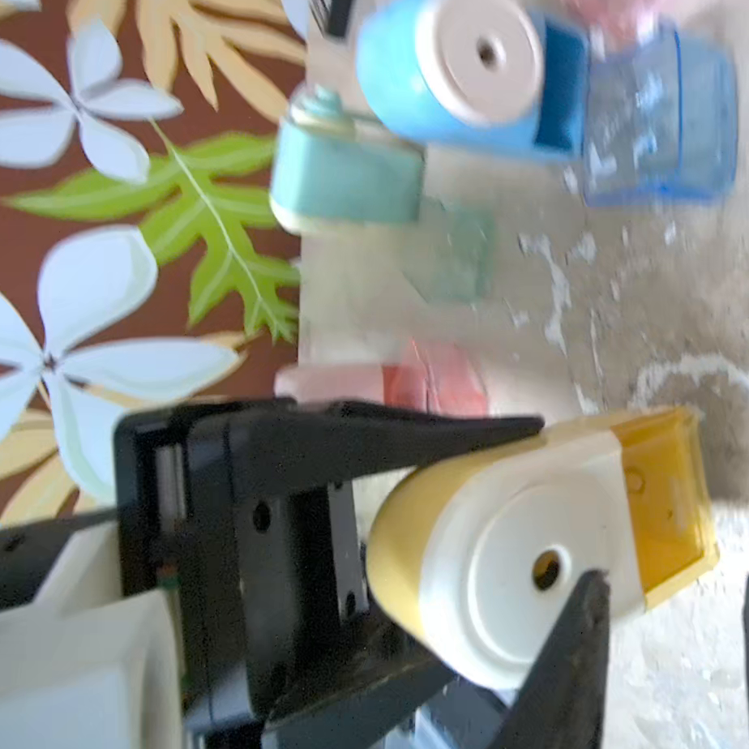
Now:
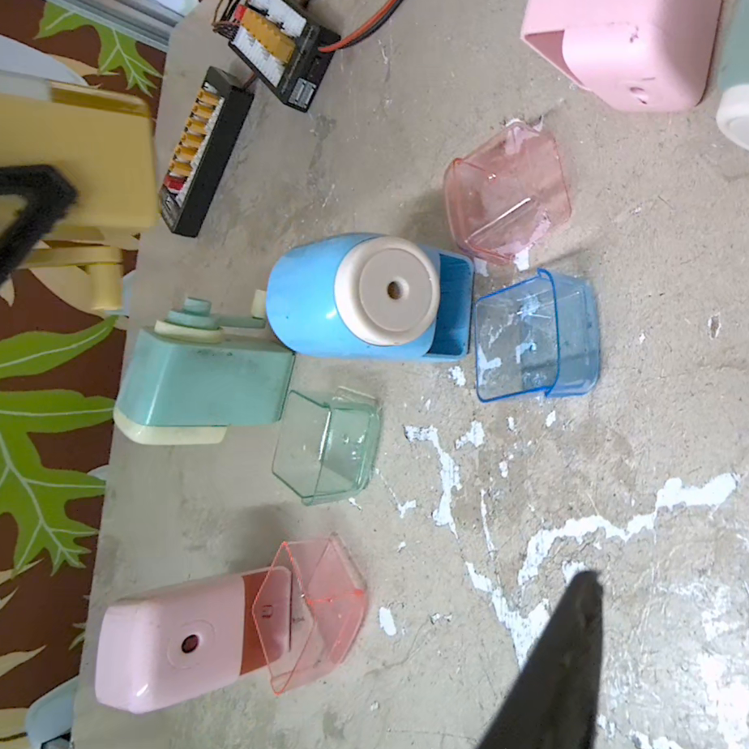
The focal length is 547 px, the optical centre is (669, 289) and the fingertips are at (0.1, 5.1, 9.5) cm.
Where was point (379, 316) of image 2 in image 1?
[471, 86]
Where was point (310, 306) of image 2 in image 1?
[396, 70]
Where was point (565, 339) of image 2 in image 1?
[690, 133]
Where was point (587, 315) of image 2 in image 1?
[722, 99]
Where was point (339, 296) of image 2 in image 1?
[421, 55]
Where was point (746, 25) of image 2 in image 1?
out of view
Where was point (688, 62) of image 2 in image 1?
out of view
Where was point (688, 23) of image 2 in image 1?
out of view
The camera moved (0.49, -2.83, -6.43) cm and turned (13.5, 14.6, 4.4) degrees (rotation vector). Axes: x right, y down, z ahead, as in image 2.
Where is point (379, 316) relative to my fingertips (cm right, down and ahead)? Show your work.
Match in image 1: (471, 86)
Lens distortion: small, but non-square pixels can throw off triangulation
Depth ≈ 25.5 cm
Right of the camera = (x - centre x) · depth / focal length = (379 - 669) · 25.5 / 547 = -13.5 cm
Down from the camera = (y - centre y) · depth / focal length = (316 - 289) · 25.5 / 547 = 1.3 cm
From the fingertips = (right, down, depth) - fingertips = (-13.5, 1.3, 25.5) - (0.1, 5.1, 9.5) = (-13.6, -3.8, 16.0) cm
If I closed now, would that point be between the fingertips? no
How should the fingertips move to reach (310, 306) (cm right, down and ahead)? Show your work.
Match in image 1: (396, 70)
Lens distortion: small
Without the rotation = (396, 70) rotated by (-13.5, -14.6, -4.4) degrees = (205, 213)
Parallax in x = 205 - 310 = -105 px
Pixels from centre = 205 - 669 = -464 px
Depth = (focal length · move right - pixels from centre · move ahead) / parallax = (547 · 0.49 - (-464) · (-6.43)) / (-105) = (268.03 - 2983.52) / (-105) = -2715.49 / (-105) = 25.9 cm
Right of the camera = (x - centre x) · depth / focal length = (310 - 669) · 25.9 / 547 = -17.0 cm
Down from the camera = (y - centre y) · depth / focal length = (306 - 289) · 25.9 / 547 = 0.8 cm
From the fingertips = (right, down, depth) - fingertips = (-17.0, 0.8, 25.9) - (0.1, 5.1, 9.5) = (-17.1, -4.3, 16.4) cm
If I closed now, would that point be between the fingertips? no
